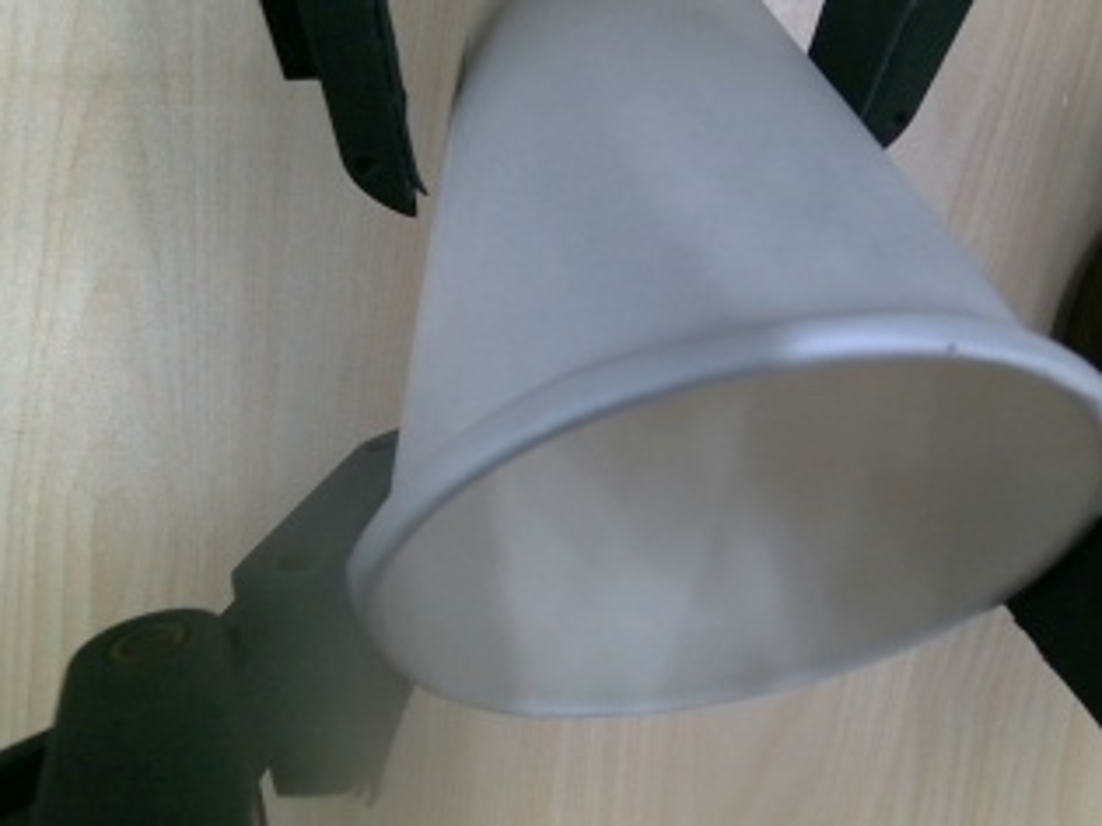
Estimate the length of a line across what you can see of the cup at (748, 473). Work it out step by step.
True size ≈ 7.1 cm
Edges: (696, 702), (836, 95)
Apparent size = √((836 − 696)² + (702 − 95)²) = 623 px
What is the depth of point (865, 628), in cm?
9.4
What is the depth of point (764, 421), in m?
0.093
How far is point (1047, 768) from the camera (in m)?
0.237
